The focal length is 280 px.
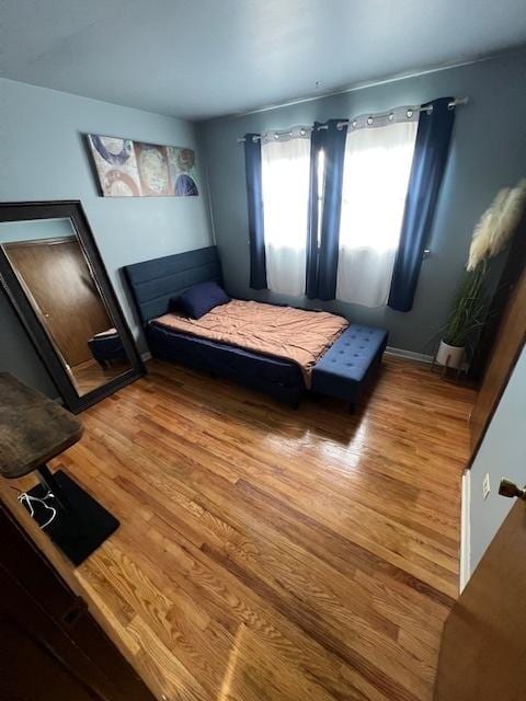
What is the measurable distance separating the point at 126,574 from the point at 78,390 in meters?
1.68

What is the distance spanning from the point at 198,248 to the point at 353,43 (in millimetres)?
2424

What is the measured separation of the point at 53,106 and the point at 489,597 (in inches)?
143

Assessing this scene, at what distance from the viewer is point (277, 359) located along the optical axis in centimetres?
235

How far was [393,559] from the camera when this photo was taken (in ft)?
4.56

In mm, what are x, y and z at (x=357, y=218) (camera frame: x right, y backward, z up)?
(919, -2746, 1281)

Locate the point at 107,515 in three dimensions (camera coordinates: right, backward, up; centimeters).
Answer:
(-90, -164, -95)

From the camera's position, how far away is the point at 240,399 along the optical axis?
2.57 m

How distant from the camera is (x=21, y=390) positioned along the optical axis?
1.70 meters

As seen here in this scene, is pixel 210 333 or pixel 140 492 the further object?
pixel 210 333

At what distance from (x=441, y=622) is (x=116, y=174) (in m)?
3.76

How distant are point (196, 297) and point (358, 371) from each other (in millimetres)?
2012

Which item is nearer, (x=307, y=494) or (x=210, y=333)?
(x=307, y=494)

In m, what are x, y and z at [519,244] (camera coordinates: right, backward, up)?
(1.94, -2.14, 0.80)

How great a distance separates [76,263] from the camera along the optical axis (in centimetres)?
245

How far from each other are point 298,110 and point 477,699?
371 centimetres

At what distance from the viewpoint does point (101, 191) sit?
8.39ft

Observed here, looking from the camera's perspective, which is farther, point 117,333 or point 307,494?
point 117,333

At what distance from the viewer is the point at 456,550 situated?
1.41 meters

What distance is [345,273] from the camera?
3.04m

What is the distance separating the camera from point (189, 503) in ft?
5.55

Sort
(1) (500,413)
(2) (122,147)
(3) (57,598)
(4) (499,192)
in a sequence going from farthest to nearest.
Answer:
1. (2) (122,147)
2. (4) (499,192)
3. (1) (500,413)
4. (3) (57,598)

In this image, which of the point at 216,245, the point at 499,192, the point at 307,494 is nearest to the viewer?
the point at 307,494
